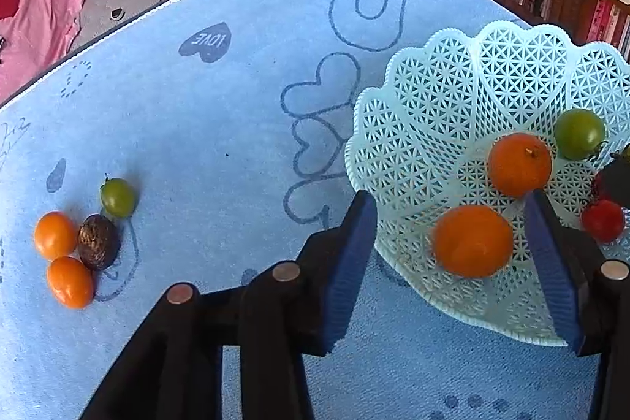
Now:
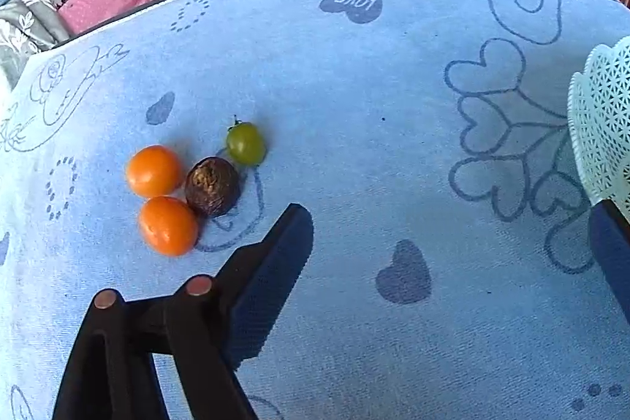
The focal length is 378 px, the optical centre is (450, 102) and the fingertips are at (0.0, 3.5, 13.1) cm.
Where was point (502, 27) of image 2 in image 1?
[340, 41]
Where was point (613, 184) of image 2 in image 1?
[444, 189]
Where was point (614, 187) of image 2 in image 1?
[446, 192]
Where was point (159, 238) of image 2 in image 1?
[64, 295]
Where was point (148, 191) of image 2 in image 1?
[52, 255]
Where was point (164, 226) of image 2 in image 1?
[66, 284]
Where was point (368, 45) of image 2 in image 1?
[217, 82]
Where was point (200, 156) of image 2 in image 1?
[86, 216]
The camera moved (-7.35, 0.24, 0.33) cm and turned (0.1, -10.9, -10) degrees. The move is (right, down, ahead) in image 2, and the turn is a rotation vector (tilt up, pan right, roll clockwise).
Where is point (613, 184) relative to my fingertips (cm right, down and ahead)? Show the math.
Same point in image 1: (444, 189)
Lens distortion: too large to triangulate
Depth by eye ≈ 22.4 cm
Right of the camera ≈ 10.5 cm
Down from the camera ≈ 5.3 cm
From the fingertips = (right, down, depth) - fingertips = (10.5, 5.3, 22.4) - (0.0, 3.5, 13.1) = (10.5, 1.8, 9.3) cm
Between the fingers? no
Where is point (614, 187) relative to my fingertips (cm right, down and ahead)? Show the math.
Same point in image 1: (446, 192)
Lens distortion: too large to triangulate
Depth by eye ≈ 22.3 cm
Right of the camera ≈ 10.6 cm
Down from the camera ≈ 5.5 cm
From the fingertips = (right, down, depth) - fingertips = (10.6, 5.5, 22.3) - (0.0, 3.5, 13.1) = (10.6, 2.0, 9.2) cm
Between the fingers? no
